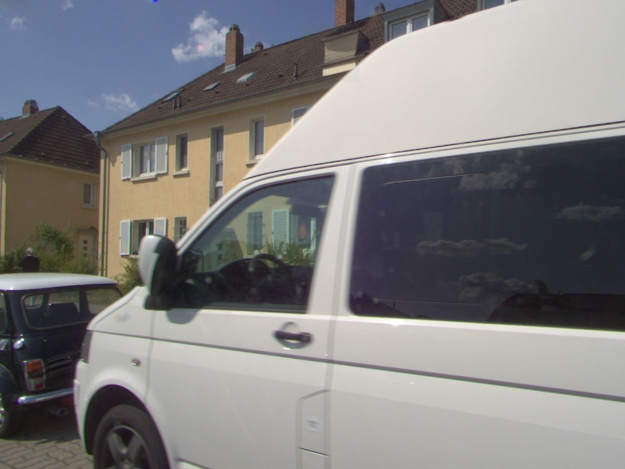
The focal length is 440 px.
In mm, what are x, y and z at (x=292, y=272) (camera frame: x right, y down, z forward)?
(-114, 216, 2593)

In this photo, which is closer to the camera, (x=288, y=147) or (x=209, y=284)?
(x=288, y=147)

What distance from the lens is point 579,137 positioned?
143cm

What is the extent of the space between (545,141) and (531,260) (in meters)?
0.41

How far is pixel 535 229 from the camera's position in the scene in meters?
1.39

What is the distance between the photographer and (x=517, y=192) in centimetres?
157

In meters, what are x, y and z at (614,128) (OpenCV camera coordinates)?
(0.89, -0.30, 1.26)

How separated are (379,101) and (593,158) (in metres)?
0.88

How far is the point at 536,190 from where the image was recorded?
1.52 m

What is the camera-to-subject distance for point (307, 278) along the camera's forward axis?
185 cm

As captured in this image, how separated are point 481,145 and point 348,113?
0.68 m

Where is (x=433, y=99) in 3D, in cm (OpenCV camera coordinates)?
(49, -52, 177)

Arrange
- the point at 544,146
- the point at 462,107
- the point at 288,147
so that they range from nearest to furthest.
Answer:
the point at 544,146
the point at 462,107
the point at 288,147

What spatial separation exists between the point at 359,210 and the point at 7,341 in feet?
12.2

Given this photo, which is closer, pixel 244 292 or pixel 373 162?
pixel 373 162

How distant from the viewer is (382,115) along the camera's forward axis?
1.88 meters

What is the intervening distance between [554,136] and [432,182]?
445 mm

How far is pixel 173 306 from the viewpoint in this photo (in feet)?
7.53

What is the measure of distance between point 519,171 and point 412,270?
537 millimetres

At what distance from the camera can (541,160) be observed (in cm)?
143

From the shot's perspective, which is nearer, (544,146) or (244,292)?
(544,146)

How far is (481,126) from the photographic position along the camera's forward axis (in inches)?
59.3

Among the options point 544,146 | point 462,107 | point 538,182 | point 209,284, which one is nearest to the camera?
point 544,146
